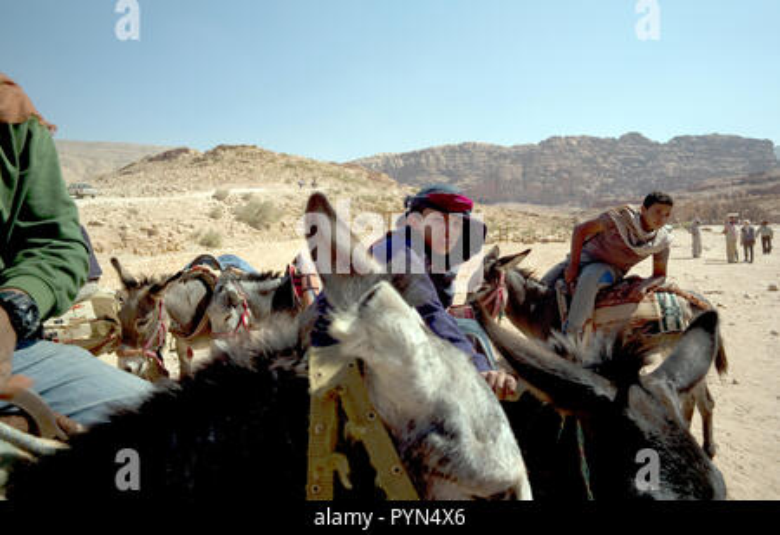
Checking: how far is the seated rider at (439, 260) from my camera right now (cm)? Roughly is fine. Approximately 193 cm
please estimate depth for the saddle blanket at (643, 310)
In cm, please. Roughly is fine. Approximately 300 cm
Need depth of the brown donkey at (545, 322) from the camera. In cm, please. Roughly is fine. Approximately 324 cm
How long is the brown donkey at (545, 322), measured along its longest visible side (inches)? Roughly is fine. Approximately 61 in
